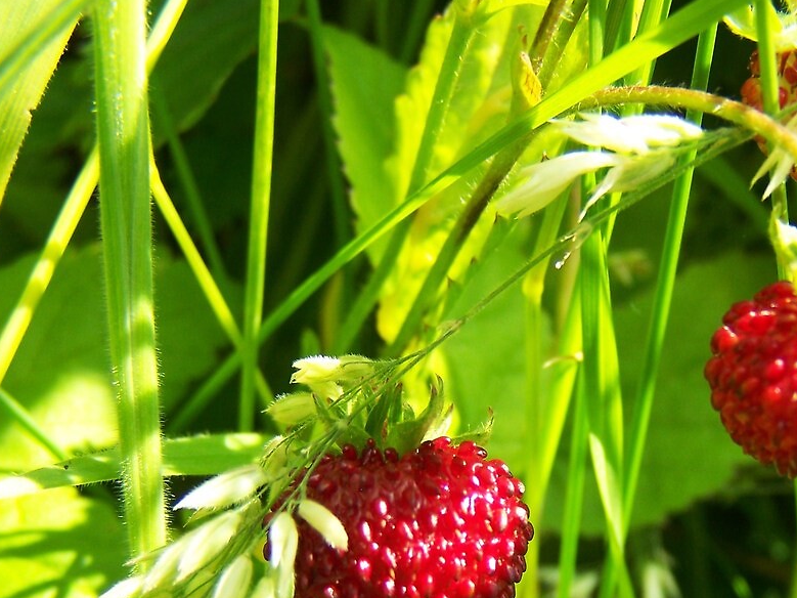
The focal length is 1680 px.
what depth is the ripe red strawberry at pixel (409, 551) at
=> Maybe 9.1 centimeters.
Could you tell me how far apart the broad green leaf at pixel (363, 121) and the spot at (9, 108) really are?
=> It's about 3.7 centimeters.
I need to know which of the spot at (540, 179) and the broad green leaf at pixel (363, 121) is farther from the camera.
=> That would be the broad green leaf at pixel (363, 121).
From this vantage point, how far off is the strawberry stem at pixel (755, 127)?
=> The depth is 8.7 centimeters.
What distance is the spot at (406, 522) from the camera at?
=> It's roughly 9.2 centimeters from the lens.
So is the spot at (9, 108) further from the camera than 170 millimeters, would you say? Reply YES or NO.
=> NO
